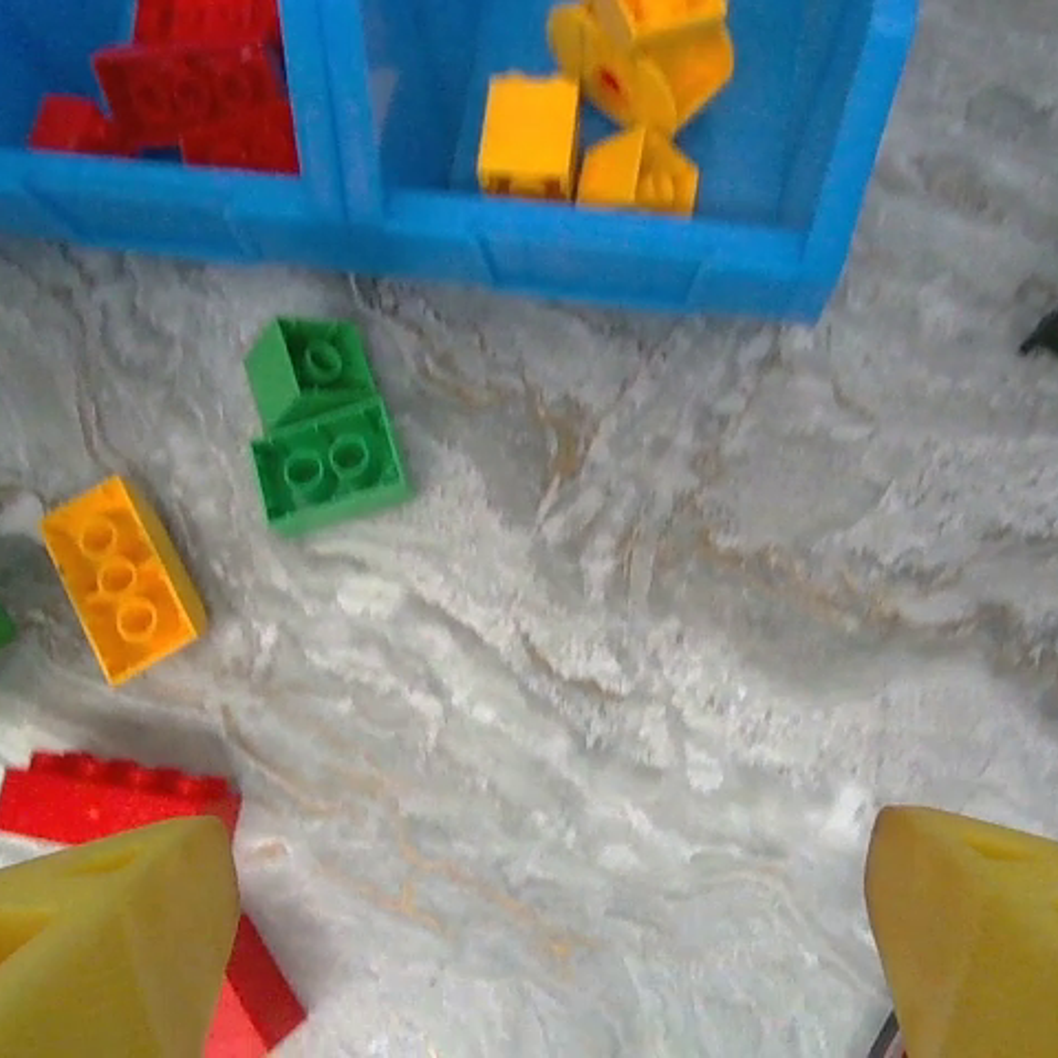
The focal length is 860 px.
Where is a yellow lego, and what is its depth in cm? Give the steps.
Pixel: (139, 611)
Edges: (73, 601), (176, 550)
Apparent size = sqrt((176 - 73)**2 + (601 - 550)**2) = 115 px
Physical size ~ 3.6 cm
Depth = focal length * physical size / apparent size = 860 * 3.6 / 115 = 26.9 cm
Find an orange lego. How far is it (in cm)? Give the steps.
Pixel: (527, 155)
Edges: (483, 130), (575, 141)
Apparent size = sqrt((575 - 483)**2 + (141 - 130)**2) = 93 px
Physical size ~ 3.2 cm
Depth = focal length * physical size / apparent size = 860 * 3.2 / 93 = 29.6 cm
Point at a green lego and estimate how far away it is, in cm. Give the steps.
Pixel: (331, 468)
Edges: (261, 491), (395, 448)
Apparent size = sqrt((395 - 261)**2 + (491 - 448)**2) = 141 px
Physical size ~ 4.6 cm
Depth = focal length * physical size / apparent size = 860 * 4.6 / 141 = 28.1 cm
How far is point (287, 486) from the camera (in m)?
0.293
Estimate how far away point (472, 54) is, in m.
0.340
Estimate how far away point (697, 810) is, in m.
0.272
